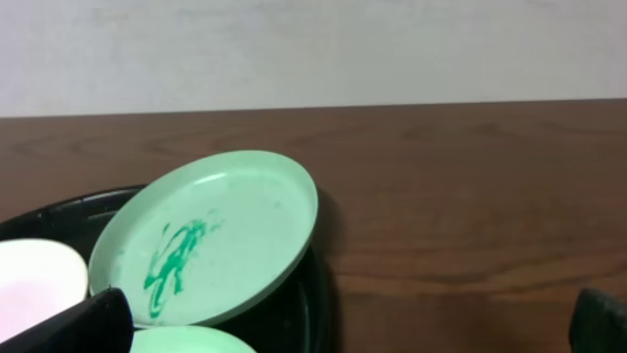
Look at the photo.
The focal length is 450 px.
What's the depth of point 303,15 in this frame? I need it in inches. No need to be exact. 22 inches
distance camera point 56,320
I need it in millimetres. 81 millimetres
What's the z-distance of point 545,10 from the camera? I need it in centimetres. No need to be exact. 51 centimetres
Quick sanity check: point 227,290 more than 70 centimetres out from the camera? No
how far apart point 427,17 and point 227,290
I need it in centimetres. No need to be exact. 41 centimetres
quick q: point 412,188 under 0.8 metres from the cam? Yes
